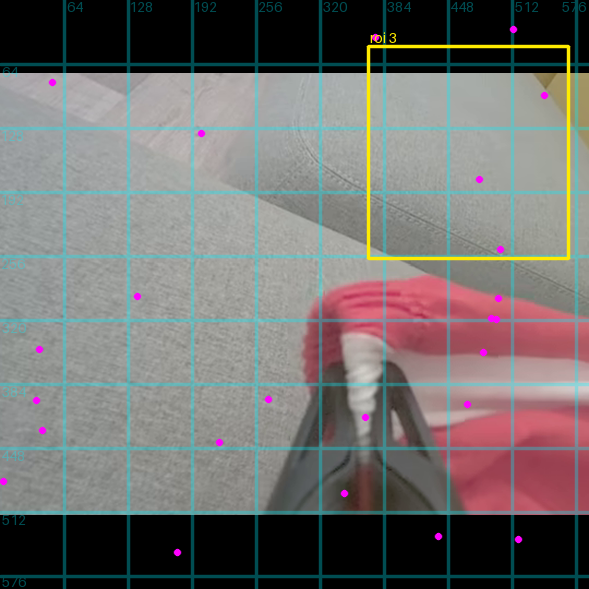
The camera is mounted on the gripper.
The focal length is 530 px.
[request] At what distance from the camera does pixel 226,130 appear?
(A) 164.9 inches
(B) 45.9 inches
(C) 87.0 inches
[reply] (B) 45.9 inches
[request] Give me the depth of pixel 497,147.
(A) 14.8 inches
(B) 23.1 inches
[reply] (B) 23.1 inches
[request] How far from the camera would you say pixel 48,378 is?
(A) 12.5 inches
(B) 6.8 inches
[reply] (B) 6.8 inches
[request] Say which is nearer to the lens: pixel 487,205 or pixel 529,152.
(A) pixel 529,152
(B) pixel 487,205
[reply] (B) pixel 487,205
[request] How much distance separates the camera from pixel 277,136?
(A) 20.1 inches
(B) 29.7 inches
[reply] (A) 20.1 inches
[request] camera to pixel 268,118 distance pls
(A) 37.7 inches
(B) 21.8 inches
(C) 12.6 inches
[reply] (B) 21.8 inches
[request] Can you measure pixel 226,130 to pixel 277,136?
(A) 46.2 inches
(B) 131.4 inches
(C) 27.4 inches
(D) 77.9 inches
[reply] (C) 27.4 inches
